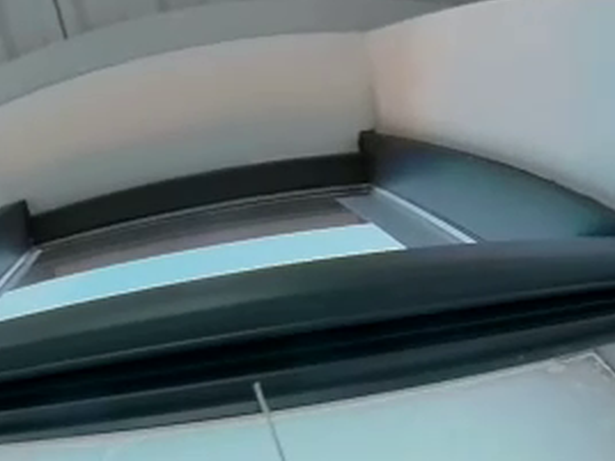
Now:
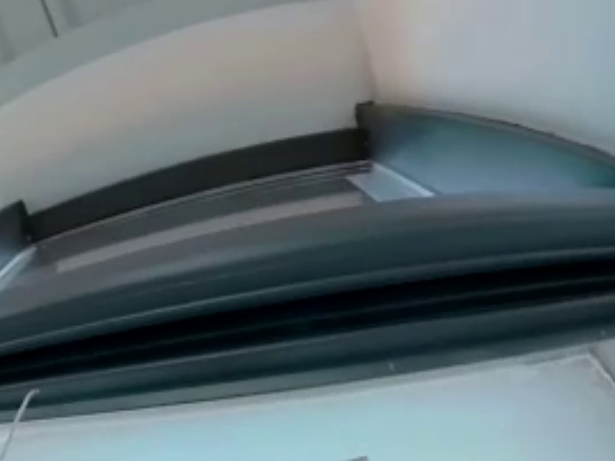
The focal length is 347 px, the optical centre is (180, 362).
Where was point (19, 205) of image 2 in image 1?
[21, 205]
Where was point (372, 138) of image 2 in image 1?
[375, 164]
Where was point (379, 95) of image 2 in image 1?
[381, 125]
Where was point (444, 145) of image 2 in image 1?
[451, 178]
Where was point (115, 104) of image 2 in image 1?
[130, 112]
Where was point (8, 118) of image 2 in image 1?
[14, 116]
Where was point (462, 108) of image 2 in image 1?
[466, 147]
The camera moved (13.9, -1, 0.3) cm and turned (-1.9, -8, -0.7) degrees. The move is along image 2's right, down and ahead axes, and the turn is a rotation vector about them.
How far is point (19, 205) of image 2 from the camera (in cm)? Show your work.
Match in image 1: (21, 205)
Lens distortion: too large to triangulate
Estimated depth ≈ 85.6 cm
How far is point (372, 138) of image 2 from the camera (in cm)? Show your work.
Match in image 1: (375, 164)
Lens distortion: too large to triangulate
Estimated depth ≈ 59.6 cm
